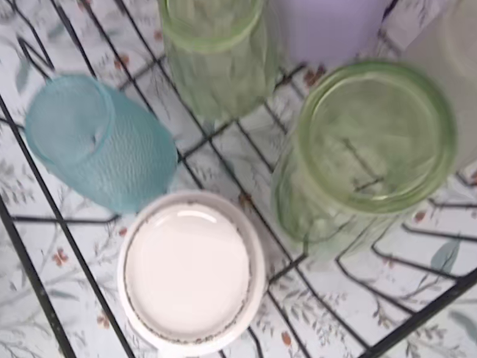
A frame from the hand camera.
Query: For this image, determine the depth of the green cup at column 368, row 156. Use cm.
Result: 15.8 centimetres
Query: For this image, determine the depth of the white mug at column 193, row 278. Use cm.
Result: 21.4 centimetres
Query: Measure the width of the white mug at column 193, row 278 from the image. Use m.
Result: 0.079 metres
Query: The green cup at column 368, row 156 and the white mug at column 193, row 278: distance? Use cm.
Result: 10.6 centimetres
